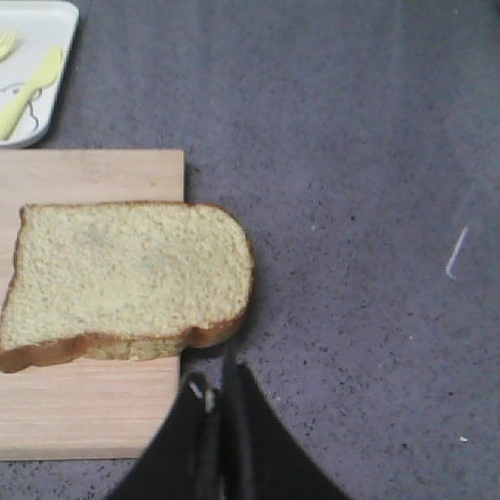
Query: Across, is the brown-crusted bread slice bigger than 70mm? (yes/no)
Result: Yes.
